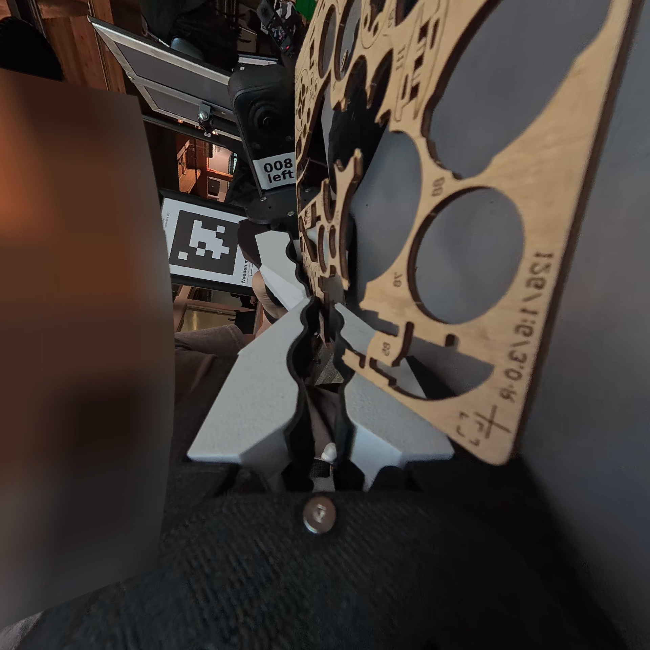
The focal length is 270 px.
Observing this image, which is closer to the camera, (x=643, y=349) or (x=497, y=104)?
(x=643, y=349)

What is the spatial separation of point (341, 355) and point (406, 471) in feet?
0.156

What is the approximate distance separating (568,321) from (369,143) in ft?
0.611

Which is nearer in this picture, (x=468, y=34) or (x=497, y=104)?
(x=468, y=34)

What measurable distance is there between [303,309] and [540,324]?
0.091 m

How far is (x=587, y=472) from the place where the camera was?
54 millimetres

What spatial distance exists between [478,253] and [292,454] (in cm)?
8.5

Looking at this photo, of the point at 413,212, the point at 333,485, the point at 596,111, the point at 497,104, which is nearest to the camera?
the point at 596,111

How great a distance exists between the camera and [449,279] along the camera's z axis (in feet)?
0.333

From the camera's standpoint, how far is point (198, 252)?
69.0 cm

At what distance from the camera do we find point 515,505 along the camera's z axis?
55 millimetres

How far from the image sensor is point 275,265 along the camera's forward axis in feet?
0.594

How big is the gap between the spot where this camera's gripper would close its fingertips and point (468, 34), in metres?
0.114

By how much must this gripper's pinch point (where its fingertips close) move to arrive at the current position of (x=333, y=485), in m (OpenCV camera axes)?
(0.007, 0.114, 0.017)

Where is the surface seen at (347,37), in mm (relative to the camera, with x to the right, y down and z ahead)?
(22, -281, 267)

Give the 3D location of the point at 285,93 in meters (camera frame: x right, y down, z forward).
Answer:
(-0.026, -0.154, 0.181)

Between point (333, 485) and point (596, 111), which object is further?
point (333, 485)

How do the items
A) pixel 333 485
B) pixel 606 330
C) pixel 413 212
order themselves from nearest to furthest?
1. pixel 606 330
2. pixel 413 212
3. pixel 333 485

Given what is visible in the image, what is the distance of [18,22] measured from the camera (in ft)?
3.702

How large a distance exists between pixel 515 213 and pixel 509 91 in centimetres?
4.4

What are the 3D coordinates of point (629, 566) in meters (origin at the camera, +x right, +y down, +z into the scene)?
(0.052, 0.041, 0.047)

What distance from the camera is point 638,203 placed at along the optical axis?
0.173 feet

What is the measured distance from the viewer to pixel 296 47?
0.632 m

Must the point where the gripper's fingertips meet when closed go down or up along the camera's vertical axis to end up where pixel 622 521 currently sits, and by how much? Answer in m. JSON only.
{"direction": "down", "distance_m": 0.048}

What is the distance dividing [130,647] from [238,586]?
1.4 cm

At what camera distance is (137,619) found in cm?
3.9
